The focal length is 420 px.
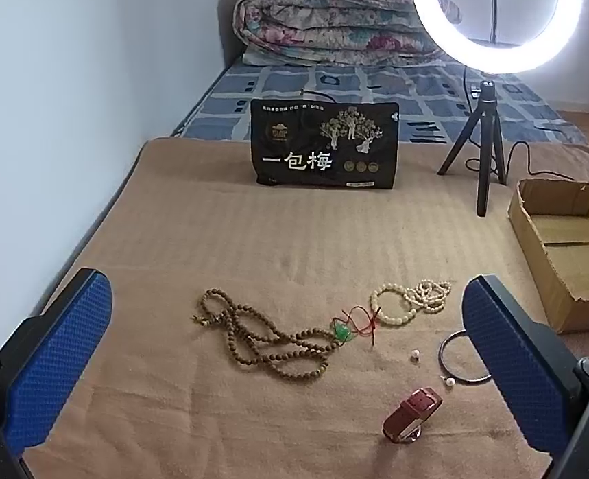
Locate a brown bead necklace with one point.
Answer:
(260,339)

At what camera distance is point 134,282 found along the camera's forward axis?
1.693ft

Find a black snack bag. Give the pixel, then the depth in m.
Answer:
(325, 144), 0.655 m

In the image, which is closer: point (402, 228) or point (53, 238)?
point (53, 238)

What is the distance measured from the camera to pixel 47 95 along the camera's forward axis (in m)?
0.458

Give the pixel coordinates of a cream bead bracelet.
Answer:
(409, 302)

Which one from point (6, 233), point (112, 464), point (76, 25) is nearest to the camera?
point (112, 464)

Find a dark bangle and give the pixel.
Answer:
[459, 355]

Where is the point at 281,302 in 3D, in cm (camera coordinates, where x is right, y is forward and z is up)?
(-1.5, 49.8, -7.5)

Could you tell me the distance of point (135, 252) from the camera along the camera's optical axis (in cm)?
56.1

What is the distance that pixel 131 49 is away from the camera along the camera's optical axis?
66.7 centimetres

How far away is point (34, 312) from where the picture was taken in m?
0.472

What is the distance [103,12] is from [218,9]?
2.380ft

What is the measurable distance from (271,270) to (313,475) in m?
0.276

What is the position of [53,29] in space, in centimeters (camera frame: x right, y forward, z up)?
(-32.1, 44.0, 26.2)

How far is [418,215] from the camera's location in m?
0.626

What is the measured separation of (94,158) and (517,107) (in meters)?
1.046

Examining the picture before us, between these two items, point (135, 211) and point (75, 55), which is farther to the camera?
point (135, 211)

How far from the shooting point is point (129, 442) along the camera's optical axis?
349 millimetres

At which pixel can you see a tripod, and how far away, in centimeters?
(486, 124), 59.0 centimeters

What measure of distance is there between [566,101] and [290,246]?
194.8 cm

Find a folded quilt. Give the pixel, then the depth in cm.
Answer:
(329, 14), 118.7 cm

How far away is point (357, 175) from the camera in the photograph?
674 millimetres
